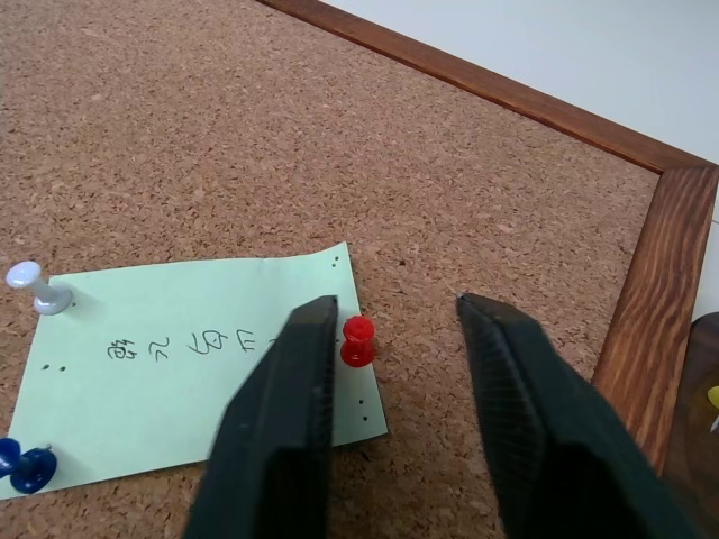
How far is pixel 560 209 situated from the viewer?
14.3cm

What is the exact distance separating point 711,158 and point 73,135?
0.805 ft

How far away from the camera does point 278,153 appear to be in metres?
0.144

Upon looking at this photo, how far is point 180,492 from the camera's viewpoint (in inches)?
3.31

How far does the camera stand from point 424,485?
8.9 cm

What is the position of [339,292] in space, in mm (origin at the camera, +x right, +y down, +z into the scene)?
(-3, 5, 112)

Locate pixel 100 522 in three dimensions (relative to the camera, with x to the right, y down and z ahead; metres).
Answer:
(-0.046, 0.046, 0.080)

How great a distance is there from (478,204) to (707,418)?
0.080 m

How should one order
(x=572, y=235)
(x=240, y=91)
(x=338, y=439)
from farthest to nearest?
(x=240, y=91), (x=572, y=235), (x=338, y=439)

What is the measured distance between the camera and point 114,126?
14.5 centimetres

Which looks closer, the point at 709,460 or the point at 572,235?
the point at 709,460

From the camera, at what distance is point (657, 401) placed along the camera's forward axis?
4.04 inches

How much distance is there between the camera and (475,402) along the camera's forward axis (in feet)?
0.317

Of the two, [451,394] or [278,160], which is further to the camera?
[278,160]

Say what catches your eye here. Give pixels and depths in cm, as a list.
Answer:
- green note [191, 365]: 9.7 cm
- red pushpin [356, 340]: 9.5 cm

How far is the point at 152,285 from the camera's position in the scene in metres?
0.109

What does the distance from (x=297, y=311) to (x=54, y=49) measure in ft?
0.526

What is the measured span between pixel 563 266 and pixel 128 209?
0.126 metres
